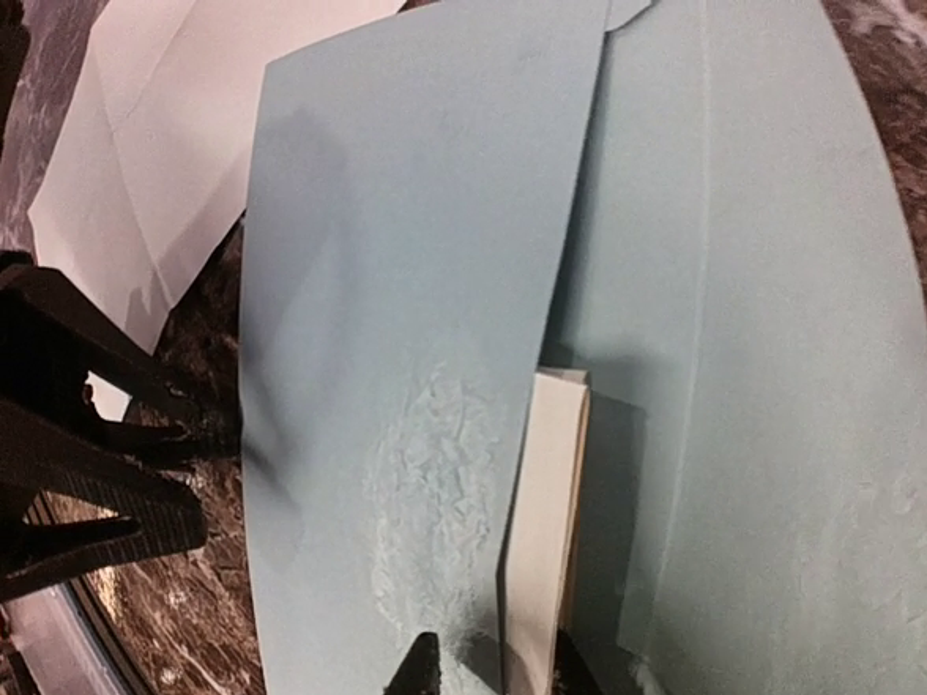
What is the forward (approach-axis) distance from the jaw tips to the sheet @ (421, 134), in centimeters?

about 4.9 centimeters

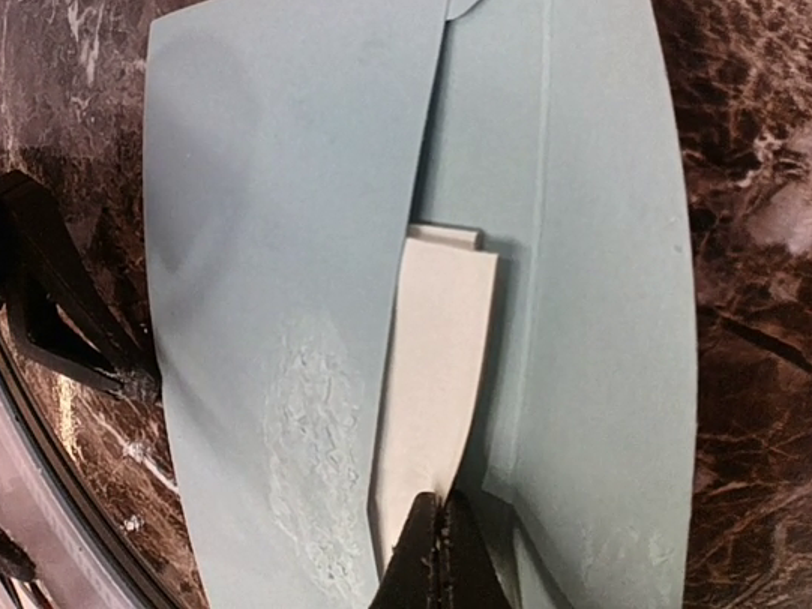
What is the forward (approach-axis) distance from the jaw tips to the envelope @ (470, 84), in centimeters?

about 2.2 centimeters

